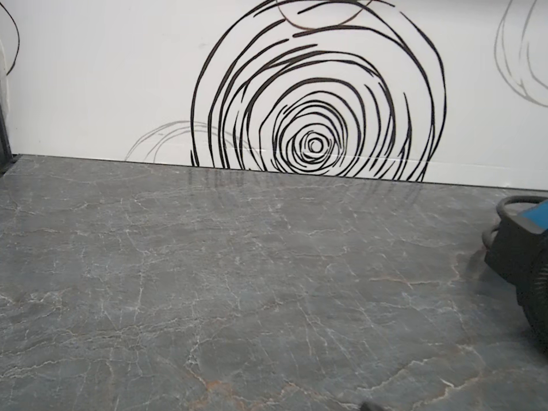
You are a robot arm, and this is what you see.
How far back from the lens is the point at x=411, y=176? The camera is 57.2cm from the point at x=411, y=176.
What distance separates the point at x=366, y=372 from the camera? Close to 27.8cm.
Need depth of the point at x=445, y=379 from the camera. Somewhere near 28.9cm.
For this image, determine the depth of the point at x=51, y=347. I'd estimate 23.6cm.
